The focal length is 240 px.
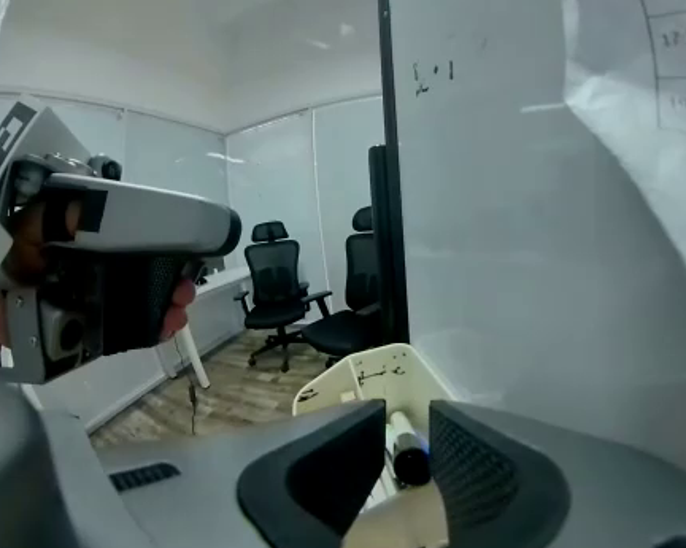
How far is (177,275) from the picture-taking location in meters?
0.13

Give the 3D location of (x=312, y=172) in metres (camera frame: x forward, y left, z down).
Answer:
(2.324, 0.327, -0.995)

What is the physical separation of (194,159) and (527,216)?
2.98 metres

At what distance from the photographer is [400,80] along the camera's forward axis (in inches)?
5.54

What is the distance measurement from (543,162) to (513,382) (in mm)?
82

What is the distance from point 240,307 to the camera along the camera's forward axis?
2693mm

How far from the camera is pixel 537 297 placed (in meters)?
0.06

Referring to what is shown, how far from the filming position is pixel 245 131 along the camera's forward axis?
2.50 meters

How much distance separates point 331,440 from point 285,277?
221.6 cm

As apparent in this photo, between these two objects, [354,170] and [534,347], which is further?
[354,170]

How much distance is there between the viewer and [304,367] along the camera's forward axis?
1875mm

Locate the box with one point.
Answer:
(343,383)

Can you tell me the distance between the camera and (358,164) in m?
2.15

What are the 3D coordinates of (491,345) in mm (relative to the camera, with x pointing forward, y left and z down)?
(88, -63, 31)

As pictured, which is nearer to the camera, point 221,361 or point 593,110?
point 593,110

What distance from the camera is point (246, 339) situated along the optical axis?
8.136ft

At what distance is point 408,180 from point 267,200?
2647 mm

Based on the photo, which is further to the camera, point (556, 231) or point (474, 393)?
point (474, 393)
